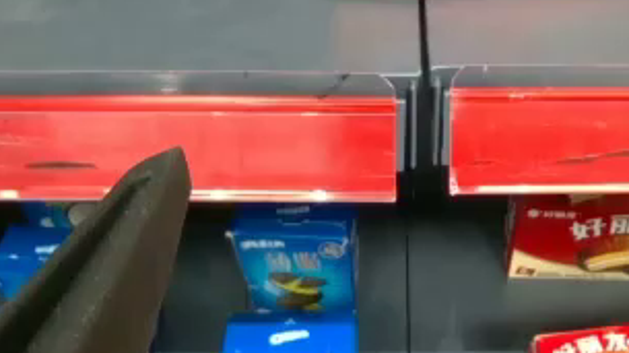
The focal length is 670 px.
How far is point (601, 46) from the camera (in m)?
0.259
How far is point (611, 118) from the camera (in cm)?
25.2
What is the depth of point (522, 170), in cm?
26.2
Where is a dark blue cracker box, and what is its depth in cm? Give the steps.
Position in the image: (295, 238)
Edge pixels: (238, 258), (353, 258)
Span in the image = 353 - 238 = 115 px
Physical span ~ 10.2 cm
Depth = focal length * physical span / span in the image = 670 * 10.2 / 115 = 59.4 cm
